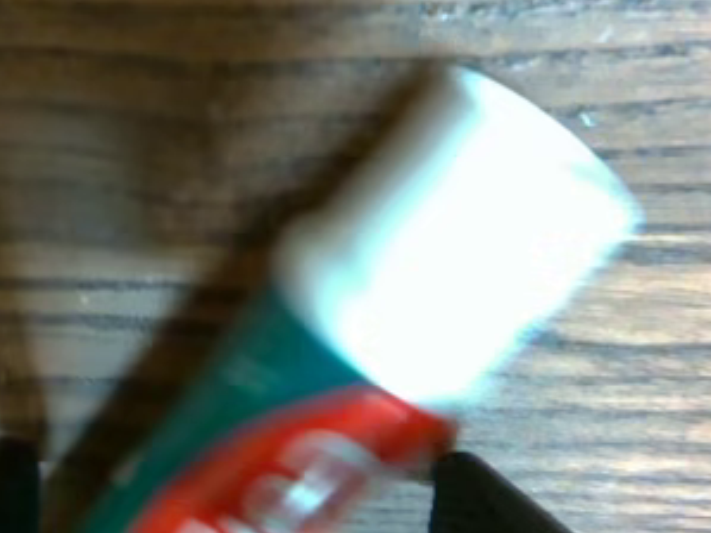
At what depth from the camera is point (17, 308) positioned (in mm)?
92

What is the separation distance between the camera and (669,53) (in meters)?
0.082

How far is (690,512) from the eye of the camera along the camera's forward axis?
0.393ft

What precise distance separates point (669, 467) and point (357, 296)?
0.061 metres

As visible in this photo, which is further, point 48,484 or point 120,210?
point 48,484

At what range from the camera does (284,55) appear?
0.257 feet

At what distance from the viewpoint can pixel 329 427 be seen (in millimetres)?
76

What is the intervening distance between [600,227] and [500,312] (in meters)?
0.016

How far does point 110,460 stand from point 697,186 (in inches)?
3.21

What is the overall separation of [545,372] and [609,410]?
0.011 meters

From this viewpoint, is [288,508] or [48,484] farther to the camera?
[48,484]

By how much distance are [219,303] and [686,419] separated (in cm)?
6.3

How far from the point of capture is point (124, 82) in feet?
0.255

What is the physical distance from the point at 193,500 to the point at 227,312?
0.025 meters

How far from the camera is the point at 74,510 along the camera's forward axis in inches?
4.40

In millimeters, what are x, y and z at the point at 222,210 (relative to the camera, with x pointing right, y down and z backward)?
(-15, -6, -87)

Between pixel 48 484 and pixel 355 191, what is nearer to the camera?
pixel 355 191

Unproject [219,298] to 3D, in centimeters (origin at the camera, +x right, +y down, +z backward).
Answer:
(-1.7, 0.4, -9.4)

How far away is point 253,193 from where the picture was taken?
86 mm

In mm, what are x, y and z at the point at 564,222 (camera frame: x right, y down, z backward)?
(20, -5, -80)

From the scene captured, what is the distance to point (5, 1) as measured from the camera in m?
0.072
